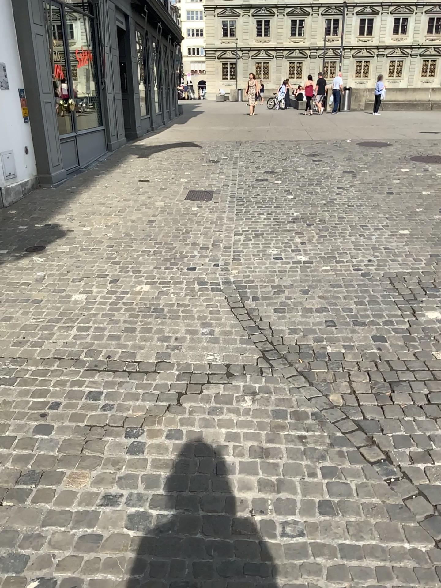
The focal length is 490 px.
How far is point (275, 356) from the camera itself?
118 inches

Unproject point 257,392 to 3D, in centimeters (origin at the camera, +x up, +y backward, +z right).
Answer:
(-57, -266, 21)

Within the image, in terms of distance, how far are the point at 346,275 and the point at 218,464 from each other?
2.41 meters

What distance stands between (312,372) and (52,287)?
2.23m

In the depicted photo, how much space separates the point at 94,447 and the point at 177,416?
440 mm

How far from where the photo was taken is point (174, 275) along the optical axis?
4.16m

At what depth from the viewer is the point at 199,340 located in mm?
3184

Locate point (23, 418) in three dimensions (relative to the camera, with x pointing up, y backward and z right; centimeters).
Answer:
(-64, -239, -96)

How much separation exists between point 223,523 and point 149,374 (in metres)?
1.11

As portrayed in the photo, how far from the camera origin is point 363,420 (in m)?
2.44

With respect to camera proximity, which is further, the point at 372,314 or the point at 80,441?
the point at 372,314

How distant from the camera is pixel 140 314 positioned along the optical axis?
3492 mm

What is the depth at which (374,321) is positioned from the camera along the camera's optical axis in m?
3.37

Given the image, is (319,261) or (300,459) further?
(319,261)

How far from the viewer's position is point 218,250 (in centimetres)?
472

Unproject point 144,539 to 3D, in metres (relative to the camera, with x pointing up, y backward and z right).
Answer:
(-0.92, -1.78, -0.27)

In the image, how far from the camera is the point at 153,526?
6.02 ft

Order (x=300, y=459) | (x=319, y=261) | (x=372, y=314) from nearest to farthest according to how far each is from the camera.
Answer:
(x=300, y=459), (x=372, y=314), (x=319, y=261)

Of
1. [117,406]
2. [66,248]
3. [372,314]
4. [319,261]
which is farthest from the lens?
[66,248]

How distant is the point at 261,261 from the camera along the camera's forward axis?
14.6 feet

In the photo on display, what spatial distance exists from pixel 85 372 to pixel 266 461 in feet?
3.93

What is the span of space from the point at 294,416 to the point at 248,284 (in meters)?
1.65
